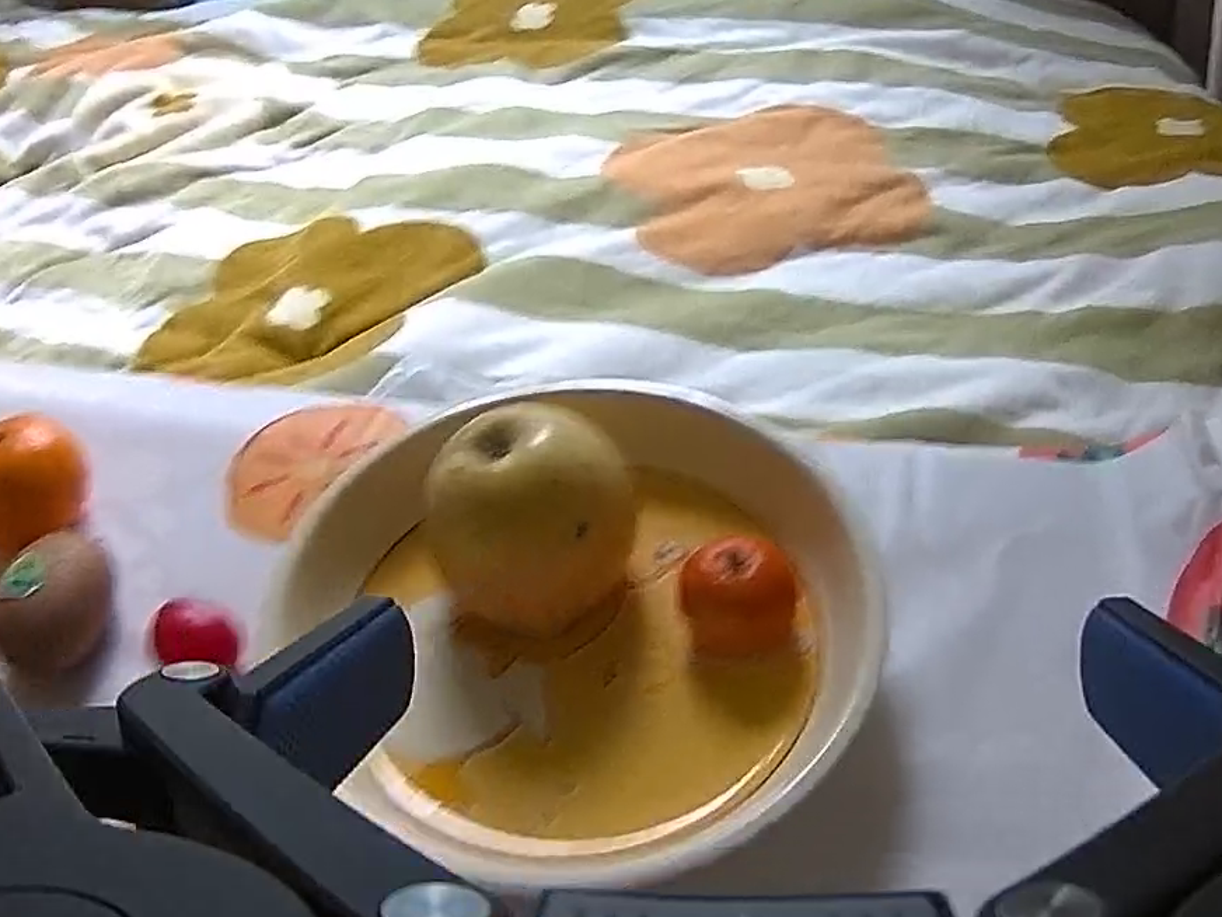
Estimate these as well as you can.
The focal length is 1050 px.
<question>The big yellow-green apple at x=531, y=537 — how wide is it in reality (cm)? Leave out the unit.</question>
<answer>6.9</answer>
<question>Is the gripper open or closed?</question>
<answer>The gripper is open, with its two jaws spread wide apart.</answer>
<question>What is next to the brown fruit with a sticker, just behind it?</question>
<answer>An orange fruit.</answer>
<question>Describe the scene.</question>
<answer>A gripper with dark jaws is over a cream bowl holding a large yellow-green apple and a small orange-red fruit. More items, including an orange fruit, a brown fruit with a sticker and a small red one, sit to the left on a white cloth with printed designs. Behind them is a green-and-white striped fabric with large flowers.</answer>
